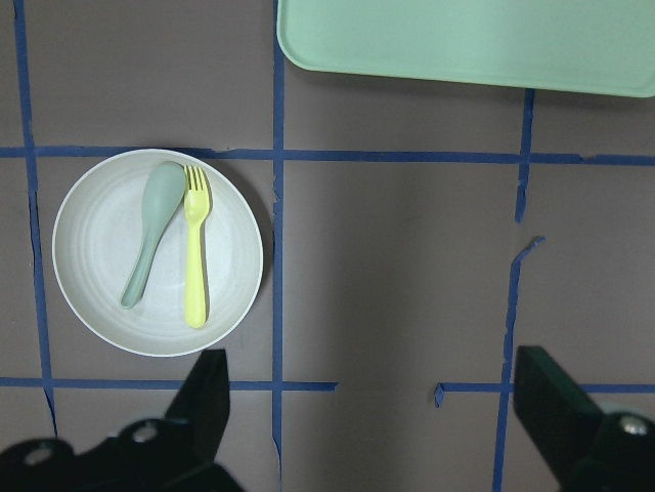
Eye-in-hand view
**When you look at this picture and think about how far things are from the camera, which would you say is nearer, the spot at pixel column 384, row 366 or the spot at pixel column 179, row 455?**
The spot at pixel column 179, row 455

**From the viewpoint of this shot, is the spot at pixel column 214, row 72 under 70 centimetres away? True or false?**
True

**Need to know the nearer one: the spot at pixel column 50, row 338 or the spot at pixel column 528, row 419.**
The spot at pixel column 528, row 419

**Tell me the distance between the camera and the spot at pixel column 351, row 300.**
48.6 centimetres

